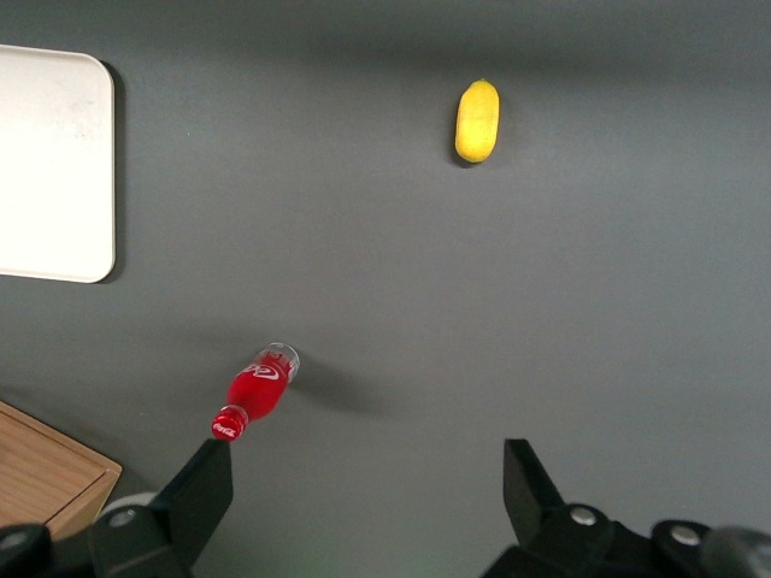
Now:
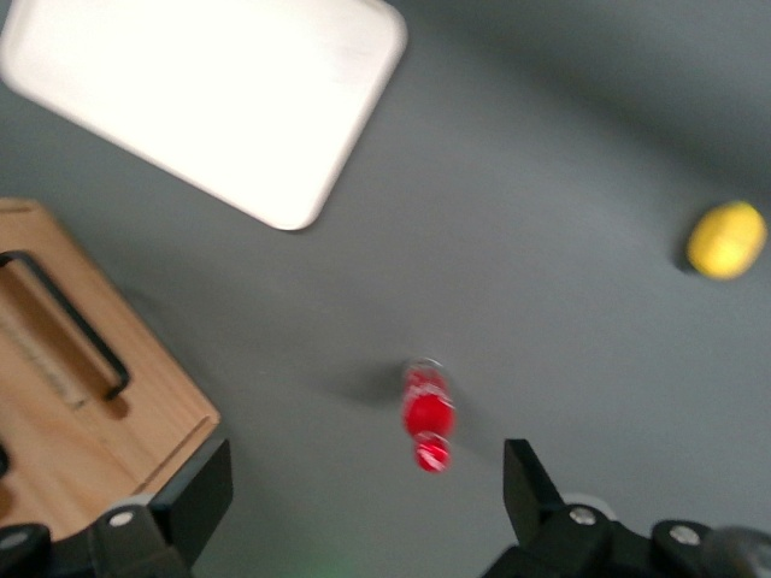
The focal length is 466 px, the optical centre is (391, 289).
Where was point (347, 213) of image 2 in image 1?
[144, 244]
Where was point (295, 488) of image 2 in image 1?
hidden
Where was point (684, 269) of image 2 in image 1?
[463, 164]
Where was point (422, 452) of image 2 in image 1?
[217, 426]
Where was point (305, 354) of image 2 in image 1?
[168, 383]
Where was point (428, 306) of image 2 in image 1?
[251, 296]
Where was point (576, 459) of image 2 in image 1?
[457, 381]
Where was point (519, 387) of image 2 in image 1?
[369, 335]
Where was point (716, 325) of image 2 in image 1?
[524, 202]
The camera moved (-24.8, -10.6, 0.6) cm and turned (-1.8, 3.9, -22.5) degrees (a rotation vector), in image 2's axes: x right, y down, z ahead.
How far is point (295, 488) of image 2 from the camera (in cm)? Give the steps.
Match in image 1: hidden, so can't triangulate
Depth ≈ 61.9 cm
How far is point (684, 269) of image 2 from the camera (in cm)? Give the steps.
Match in image 1: (463, 164)
Lens distortion: small
With the camera's turn undone = (463, 164) rotated by (1.8, -3.9, 22.5) degrees = (477, 181)
Shift in x = 477 - 684 = -207 px
Pixels from centre = 477 - 391 = 86 px
Depth = (focal length * move right - pixels from centre * move ahead) / shift = (466 * (-24.8) - 86 * 0.6) / (-207) = (-11556.8 - 51.6) / (-207) = -11608.4 / (-207) = 56.1 cm
